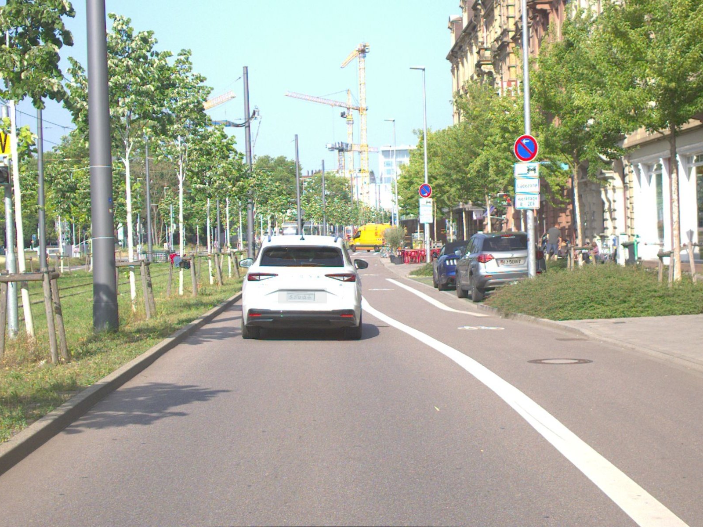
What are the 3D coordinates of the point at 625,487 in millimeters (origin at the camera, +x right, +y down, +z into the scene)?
(1676, 1360, 9228)

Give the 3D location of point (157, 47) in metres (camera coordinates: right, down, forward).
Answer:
(-3.55, -3.94, 27.51)

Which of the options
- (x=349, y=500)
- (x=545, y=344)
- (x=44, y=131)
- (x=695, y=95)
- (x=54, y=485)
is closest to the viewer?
(x=349, y=500)

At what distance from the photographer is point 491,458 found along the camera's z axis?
10.4 metres

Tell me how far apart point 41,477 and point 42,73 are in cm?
871

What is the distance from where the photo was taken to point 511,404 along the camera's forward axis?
13568mm

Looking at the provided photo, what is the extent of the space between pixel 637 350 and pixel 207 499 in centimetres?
1253

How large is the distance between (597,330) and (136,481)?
14940 mm

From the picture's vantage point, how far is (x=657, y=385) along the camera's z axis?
15.3m

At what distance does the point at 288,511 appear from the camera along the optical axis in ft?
27.4

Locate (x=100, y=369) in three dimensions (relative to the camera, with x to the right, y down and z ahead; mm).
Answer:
(-2756, 1163, 16488)

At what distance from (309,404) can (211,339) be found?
29.4 feet

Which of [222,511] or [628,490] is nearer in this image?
[222,511]

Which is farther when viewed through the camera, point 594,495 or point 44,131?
point 44,131

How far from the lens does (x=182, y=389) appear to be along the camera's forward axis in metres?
15.0

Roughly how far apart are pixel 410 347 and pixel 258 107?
173 feet

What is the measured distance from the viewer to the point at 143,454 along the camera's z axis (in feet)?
34.8

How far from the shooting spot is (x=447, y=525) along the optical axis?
26.3 ft

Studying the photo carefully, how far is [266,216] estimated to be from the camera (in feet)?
238

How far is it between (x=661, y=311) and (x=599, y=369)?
9243 mm

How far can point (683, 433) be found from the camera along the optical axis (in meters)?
11.7

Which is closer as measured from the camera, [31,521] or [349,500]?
[31,521]

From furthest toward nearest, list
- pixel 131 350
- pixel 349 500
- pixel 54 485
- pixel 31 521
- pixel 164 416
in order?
pixel 131 350 > pixel 164 416 > pixel 54 485 > pixel 349 500 > pixel 31 521
